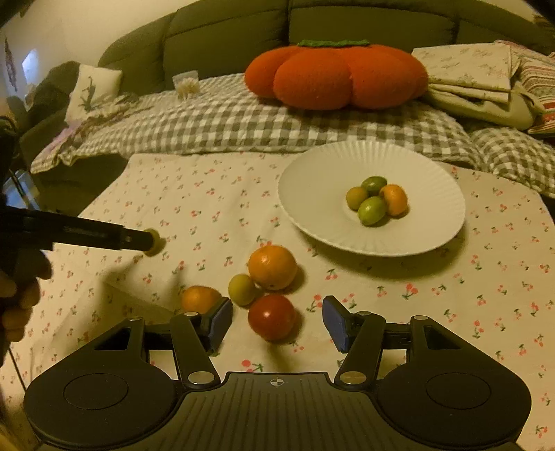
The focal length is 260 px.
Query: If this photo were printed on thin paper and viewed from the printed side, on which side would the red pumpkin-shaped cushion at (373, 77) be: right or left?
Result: right
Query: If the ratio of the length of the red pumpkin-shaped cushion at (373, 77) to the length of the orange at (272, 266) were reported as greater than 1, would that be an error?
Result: no
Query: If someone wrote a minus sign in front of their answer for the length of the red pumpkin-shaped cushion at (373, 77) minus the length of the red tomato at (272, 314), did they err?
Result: yes
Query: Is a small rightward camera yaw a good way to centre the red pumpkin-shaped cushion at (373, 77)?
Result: yes
